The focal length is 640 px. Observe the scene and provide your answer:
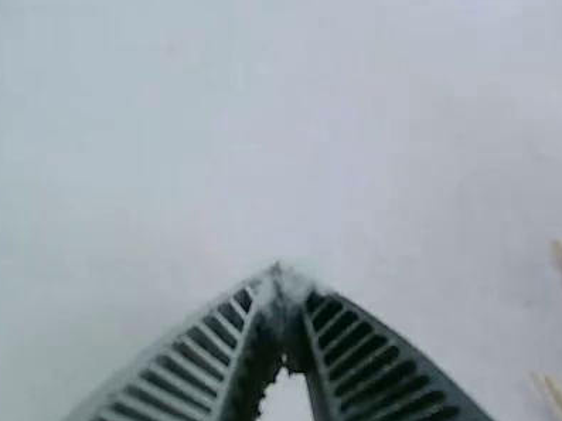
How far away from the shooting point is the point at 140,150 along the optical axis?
0.294 m

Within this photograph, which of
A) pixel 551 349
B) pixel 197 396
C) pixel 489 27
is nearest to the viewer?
pixel 197 396

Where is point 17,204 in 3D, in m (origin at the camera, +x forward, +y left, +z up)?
(0.296, 0.118, 0.003)

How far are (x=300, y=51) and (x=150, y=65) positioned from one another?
75 millimetres

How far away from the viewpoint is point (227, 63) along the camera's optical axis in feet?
0.996

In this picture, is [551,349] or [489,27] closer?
[551,349]

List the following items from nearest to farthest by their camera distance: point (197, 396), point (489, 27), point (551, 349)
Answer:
point (197, 396), point (551, 349), point (489, 27)

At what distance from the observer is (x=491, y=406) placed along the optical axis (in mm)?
218

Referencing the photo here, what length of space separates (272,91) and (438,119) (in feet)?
0.249

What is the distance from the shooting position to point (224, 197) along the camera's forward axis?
0.273 meters

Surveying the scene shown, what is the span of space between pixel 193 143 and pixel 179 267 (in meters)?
0.058

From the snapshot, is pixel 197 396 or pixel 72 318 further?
pixel 72 318

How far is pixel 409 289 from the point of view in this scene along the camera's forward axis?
240 millimetres

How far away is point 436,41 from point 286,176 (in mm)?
92

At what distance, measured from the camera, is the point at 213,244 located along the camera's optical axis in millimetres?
265

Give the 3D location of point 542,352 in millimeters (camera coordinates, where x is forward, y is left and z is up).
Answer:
(220, -89, -48)

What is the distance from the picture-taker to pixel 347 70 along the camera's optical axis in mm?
287

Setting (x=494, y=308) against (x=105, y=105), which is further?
(x=105, y=105)

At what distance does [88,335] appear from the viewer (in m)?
0.262

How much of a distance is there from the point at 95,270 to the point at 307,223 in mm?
91

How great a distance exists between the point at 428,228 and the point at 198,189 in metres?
0.098

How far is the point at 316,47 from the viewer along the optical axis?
0.971 feet

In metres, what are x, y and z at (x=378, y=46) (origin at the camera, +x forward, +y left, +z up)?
(0.288, -0.045, 0.075)
